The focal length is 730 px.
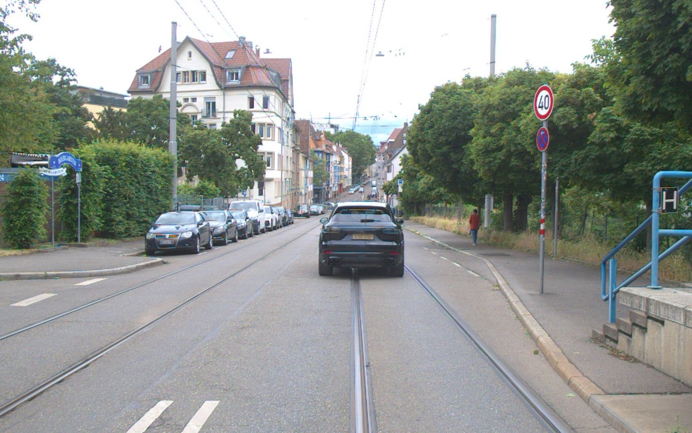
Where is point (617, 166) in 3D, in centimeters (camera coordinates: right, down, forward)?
(636, -111, 1693)

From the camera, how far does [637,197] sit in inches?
737

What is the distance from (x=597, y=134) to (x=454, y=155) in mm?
14457

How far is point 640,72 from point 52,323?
9.04 m

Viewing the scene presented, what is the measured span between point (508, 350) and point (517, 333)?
1.33 m

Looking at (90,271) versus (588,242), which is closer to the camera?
(90,271)

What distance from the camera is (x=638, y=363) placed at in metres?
7.24

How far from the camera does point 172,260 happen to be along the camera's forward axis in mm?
22670

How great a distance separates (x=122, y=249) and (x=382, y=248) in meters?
13.6

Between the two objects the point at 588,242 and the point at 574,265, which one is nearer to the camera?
the point at 574,265

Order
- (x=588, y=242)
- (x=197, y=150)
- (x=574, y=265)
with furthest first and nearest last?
(x=197, y=150) → (x=588, y=242) → (x=574, y=265)

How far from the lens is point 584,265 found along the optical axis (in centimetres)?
2031

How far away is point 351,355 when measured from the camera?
800 cm

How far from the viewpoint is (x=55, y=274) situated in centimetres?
1568

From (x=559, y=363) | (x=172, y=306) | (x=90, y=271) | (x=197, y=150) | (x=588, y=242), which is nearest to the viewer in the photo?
(x=559, y=363)

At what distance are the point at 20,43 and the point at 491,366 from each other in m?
17.3

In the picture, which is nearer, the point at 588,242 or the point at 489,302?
the point at 489,302

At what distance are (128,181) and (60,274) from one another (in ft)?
48.8

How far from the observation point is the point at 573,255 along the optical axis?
22865 mm

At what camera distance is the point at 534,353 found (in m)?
8.20

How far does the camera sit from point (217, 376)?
7.02 metres

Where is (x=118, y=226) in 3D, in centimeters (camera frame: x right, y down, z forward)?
(-909, 39, 2967)

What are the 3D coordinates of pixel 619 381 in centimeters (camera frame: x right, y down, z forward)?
(245, 141, 650)
